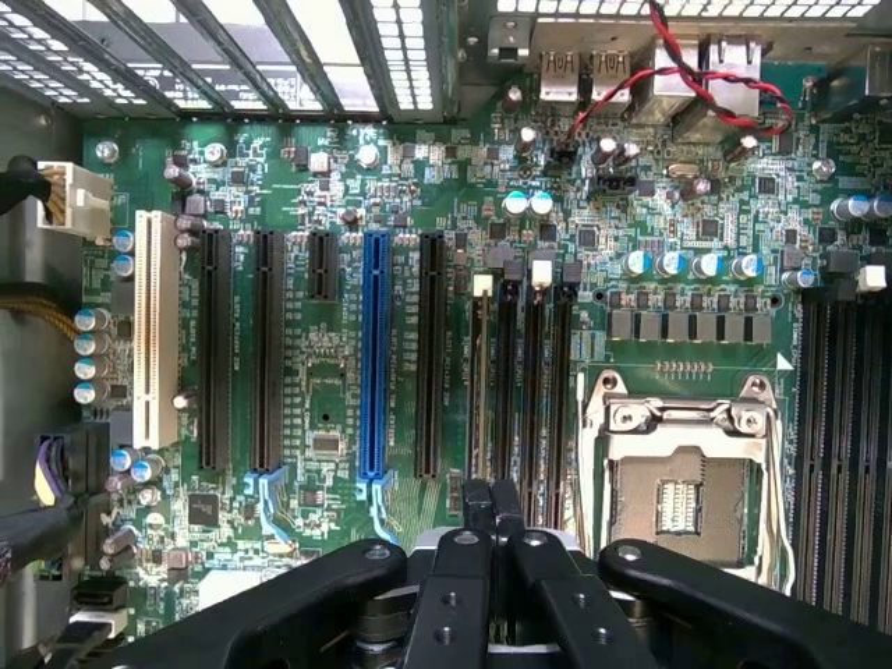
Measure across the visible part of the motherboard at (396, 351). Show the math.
Actual size ≈ 27.0 cm
Edges: (78, 373), (800, 325)
Apparent size = √((800 - 78)² + (373 - 325)²) = 724 px
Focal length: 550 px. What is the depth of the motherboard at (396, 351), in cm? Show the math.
Distance = focal length × actual size / apparent size = 550 × 27.0 / 724 = 20.5 cm
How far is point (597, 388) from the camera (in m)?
0.20
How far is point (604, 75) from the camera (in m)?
0.19
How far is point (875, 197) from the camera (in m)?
0.20
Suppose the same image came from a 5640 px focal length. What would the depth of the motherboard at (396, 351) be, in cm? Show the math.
Distance = focal length × actual size / apparent size = 5640 × 27.0 / 724 = 210.3 cm
